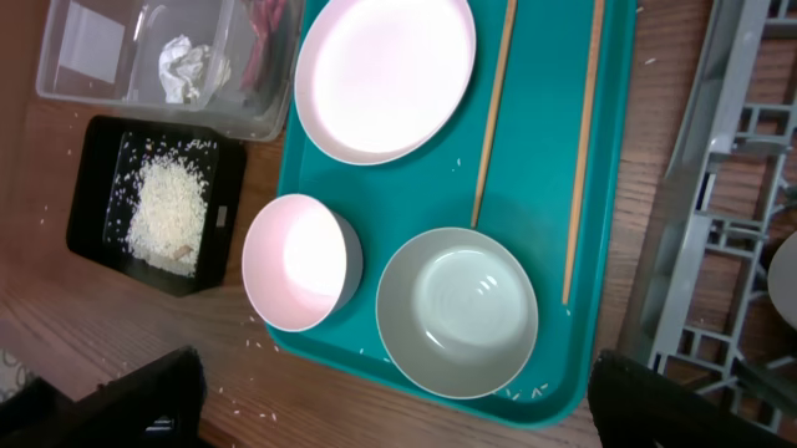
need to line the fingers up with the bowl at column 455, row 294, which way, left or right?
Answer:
right
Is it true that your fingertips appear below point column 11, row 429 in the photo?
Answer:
no
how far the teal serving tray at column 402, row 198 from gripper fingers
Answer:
about 27.5 cm
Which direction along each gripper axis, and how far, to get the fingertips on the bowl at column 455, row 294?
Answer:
right 4.8 cm, then down 11.9 cm, then forward 20.5 cm
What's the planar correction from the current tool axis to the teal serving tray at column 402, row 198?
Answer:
right 0.5 cm, then down 6.0 cm
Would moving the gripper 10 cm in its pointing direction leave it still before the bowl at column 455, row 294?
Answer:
yes
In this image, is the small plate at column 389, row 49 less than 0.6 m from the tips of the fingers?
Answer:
yes
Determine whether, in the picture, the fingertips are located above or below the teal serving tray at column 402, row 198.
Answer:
below
